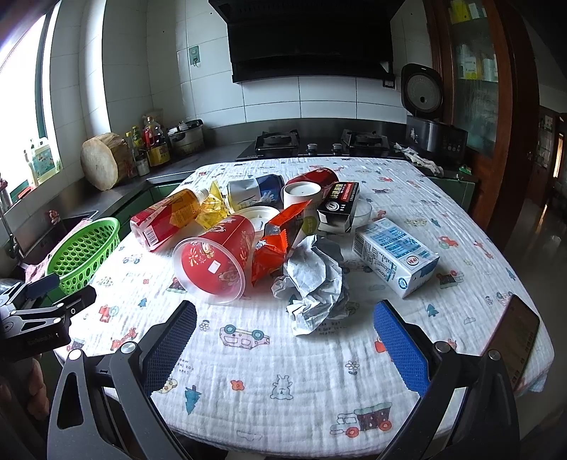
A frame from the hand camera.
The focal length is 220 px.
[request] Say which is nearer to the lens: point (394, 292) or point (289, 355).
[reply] Point (289, 355) is in front.
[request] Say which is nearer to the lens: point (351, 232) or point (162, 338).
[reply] Point (162, 338) is in front.
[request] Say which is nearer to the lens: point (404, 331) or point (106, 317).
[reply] Point (404, 331) is in front.
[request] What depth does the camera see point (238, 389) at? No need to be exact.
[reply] It's about 17 cm away.
